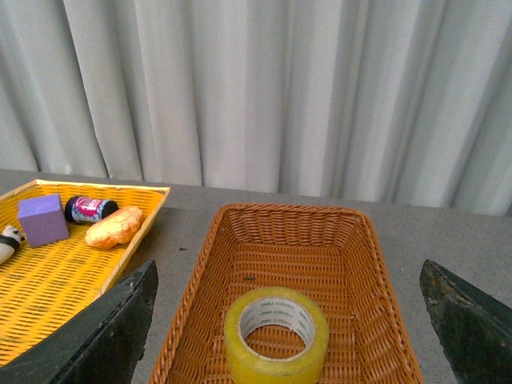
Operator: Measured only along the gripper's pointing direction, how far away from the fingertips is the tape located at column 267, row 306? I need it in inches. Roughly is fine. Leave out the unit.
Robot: 7
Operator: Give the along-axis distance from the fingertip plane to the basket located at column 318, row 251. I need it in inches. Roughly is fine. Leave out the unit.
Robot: 13
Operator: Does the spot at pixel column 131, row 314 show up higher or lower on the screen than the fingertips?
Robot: lower
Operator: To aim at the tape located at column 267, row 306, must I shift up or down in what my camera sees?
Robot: down
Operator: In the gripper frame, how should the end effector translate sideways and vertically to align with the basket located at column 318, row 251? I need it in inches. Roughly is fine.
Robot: right 4, then down 10
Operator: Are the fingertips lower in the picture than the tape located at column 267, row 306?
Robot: no
